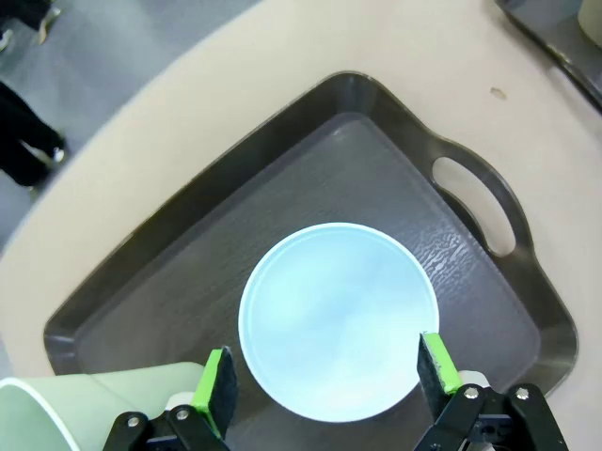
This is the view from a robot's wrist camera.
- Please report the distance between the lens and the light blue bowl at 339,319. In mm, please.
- 185 millimeters.
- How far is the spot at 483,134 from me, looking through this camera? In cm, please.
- 24 centimeters.
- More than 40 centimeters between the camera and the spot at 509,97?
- No.
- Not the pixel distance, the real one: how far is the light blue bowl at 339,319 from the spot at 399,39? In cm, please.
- 25 centimeters.
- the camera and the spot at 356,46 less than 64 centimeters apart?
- Yes.
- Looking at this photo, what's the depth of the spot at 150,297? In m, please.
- 0.27 meters.
